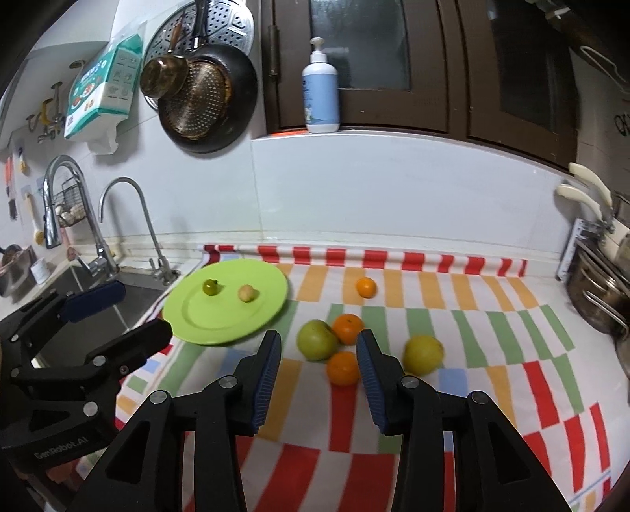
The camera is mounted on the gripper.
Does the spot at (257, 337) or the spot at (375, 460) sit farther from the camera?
The spot at (257, 337).
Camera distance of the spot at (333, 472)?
17.0 cm.
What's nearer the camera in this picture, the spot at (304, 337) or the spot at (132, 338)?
The spot at (132, 338).
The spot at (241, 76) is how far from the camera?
29.1 cm.
